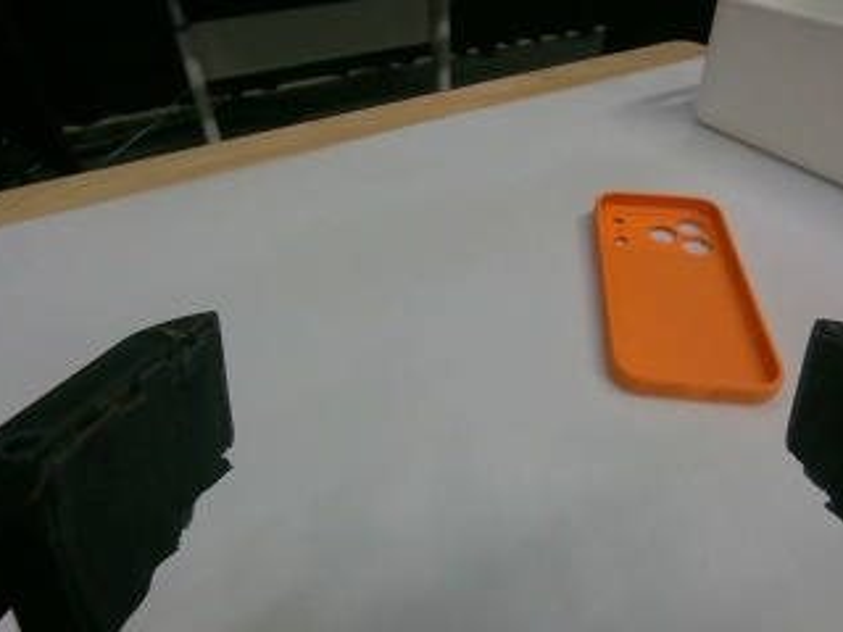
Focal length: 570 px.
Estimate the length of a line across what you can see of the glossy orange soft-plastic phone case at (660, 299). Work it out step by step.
Real span ≈ 7.7 cm
Edges: (605, 305), (750, 291)
Span in the image = √((750 - 605)² + (305 - 291)²) = 146 px
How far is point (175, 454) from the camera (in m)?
0.074
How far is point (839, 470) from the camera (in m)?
0.079
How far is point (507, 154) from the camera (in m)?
0.421
